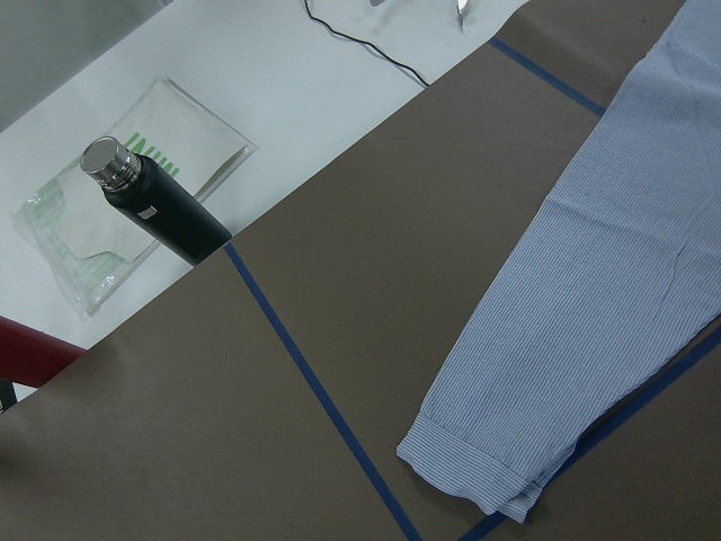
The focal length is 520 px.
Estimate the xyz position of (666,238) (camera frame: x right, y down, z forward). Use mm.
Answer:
(274, -32, 469)

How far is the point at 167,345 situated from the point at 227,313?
7.7 cm

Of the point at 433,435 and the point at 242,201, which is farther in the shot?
the point at 242,201

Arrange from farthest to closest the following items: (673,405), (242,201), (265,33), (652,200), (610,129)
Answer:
1. (265,33)
2. (242,201)
3. (610,129)
4. (652,200)
5. (673,405)

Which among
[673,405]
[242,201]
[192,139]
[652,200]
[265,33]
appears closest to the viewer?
[673,405]

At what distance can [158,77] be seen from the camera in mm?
971

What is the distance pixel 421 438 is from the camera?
454mm

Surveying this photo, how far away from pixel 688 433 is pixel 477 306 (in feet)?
0.637

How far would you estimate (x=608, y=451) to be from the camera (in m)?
0.414

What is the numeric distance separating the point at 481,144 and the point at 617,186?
14.5 cm

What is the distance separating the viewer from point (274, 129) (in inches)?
32.48

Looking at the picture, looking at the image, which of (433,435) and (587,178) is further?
(587,178)

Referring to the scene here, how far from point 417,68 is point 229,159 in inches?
12.61

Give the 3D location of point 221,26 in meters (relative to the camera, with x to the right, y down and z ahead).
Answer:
(-0.261, -0.462, 0.979)

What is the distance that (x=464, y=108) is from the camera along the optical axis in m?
0.597

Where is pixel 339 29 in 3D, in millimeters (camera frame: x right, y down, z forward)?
(-36, -408, 877)

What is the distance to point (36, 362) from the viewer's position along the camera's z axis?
59.5 centimetres

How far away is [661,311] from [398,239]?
9.88 inches

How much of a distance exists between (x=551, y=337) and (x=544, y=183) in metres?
0.163

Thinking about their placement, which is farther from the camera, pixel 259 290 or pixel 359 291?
pixel 259 290

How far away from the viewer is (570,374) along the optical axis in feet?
1.455

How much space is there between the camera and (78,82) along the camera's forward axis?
1.041m

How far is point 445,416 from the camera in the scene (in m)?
0.460
